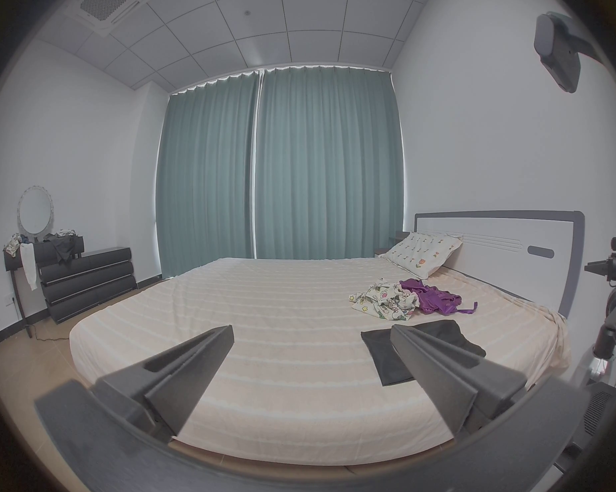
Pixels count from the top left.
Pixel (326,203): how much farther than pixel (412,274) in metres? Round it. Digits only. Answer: 0.8
